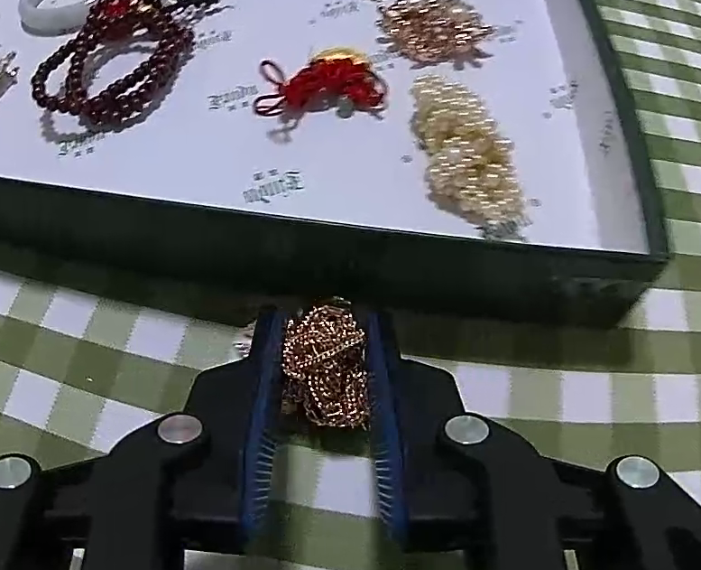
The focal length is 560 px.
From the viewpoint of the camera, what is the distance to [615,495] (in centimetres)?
6.9

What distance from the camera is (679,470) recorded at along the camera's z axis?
0.125 meters

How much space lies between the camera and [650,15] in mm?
241

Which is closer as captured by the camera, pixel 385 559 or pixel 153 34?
pixel 385 559

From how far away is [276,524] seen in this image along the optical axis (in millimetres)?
121

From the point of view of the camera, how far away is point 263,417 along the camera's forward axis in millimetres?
88

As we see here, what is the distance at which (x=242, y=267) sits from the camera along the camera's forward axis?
143 millimetres

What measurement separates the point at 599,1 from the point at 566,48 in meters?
0.074

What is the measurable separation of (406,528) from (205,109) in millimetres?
166

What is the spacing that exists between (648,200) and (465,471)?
0.309 feet

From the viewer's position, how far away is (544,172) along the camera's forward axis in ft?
0.579

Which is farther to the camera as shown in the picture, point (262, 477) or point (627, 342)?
point (627, 342)

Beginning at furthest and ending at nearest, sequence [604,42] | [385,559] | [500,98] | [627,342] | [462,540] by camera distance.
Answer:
[500,98]
[604,42]
[627,342]
[385,559]
[462,540]

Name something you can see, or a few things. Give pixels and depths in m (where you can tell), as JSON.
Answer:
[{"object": "gold chain", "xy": [327, 372]}, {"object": "red knot", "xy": [327, 88], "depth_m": 0.187}]

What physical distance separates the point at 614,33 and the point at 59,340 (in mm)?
265

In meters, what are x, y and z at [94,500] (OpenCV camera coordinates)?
(-0.033, 0.030, 0.066)

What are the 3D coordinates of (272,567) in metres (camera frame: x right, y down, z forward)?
(-0.017, 0.066, 0.115)

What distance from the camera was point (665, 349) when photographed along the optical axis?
0.144 meters
